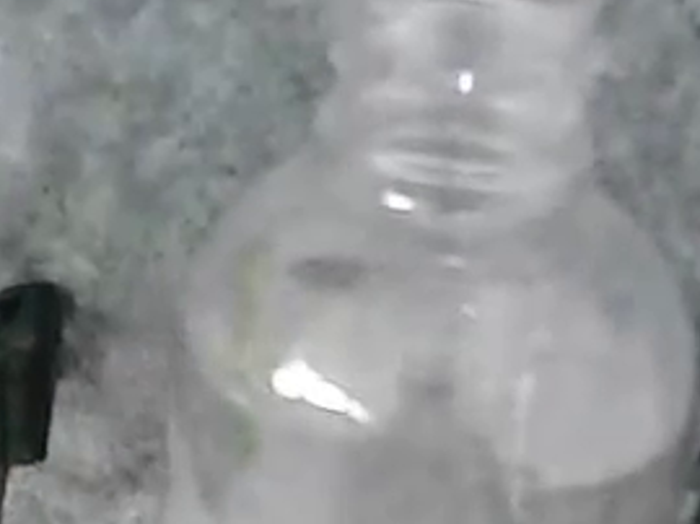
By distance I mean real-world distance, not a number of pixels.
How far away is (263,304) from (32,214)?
0.078 feet

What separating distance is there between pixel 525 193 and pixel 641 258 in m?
0.016

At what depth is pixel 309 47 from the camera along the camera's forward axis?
0.105 meters

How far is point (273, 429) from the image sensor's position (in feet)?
0.372

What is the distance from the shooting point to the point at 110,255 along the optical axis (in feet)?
0.371

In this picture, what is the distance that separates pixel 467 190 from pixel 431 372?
1.8 cm

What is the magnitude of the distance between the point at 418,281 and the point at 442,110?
1.6cm

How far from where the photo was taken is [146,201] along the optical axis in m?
0.111

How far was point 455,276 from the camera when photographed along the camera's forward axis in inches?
4.22

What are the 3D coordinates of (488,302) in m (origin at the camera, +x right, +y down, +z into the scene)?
(0.012, 0.003, 0.108)

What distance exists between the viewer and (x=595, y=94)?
10.9cm

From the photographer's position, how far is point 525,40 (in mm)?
102

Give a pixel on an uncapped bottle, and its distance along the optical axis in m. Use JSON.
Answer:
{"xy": [429, 380], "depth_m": 0.111}

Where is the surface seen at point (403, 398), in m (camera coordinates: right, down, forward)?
(0.005, 0.012, 0.112)

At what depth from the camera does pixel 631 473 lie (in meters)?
0.118
